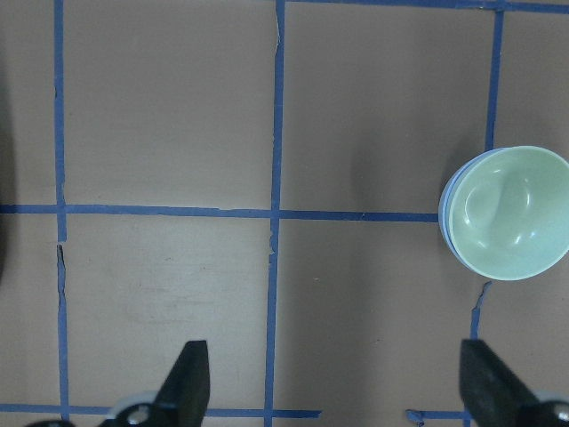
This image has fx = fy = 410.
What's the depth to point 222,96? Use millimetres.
460 millimetres

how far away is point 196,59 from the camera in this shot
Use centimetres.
45.5 centimetres

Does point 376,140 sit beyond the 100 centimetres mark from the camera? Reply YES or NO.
NO

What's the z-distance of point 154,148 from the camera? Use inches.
18.3 inches

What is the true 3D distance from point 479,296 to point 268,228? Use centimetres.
26.3 centimetres

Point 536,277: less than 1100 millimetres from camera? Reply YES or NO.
YES

